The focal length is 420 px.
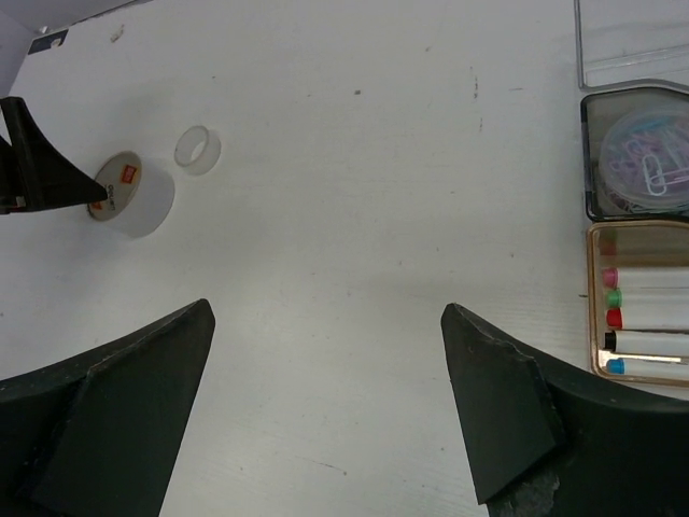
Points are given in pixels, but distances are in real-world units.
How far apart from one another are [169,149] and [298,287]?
0.874ft

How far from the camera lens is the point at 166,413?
113 millimetres

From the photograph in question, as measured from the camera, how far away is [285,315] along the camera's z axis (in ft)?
1.18

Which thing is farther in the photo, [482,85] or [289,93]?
[289,93]

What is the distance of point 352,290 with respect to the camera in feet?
1.12

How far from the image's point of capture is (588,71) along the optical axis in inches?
12.34

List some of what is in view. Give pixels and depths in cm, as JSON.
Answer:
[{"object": "markers", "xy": [646, 323], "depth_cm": 23.9}, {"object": "organiser", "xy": [591, 307], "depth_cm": 21.5}]

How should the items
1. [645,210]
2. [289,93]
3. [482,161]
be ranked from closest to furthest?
[645,210] < [482,161] < [289,93]

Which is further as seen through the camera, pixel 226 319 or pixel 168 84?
pixel 168 84

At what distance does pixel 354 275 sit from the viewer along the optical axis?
34.4 cm

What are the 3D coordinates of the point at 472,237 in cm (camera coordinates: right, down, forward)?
(9.4, -2.0, 31.2)

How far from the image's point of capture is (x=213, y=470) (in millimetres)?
343

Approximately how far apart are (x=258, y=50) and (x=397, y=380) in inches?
15.86

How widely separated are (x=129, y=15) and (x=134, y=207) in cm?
40.1

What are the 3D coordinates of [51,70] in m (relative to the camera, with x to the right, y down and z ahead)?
(-0.493, -0.326, 0.700)

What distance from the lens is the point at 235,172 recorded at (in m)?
0.44

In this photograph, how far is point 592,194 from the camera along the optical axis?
0.23 metres

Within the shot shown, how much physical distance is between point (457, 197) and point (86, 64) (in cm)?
64.7
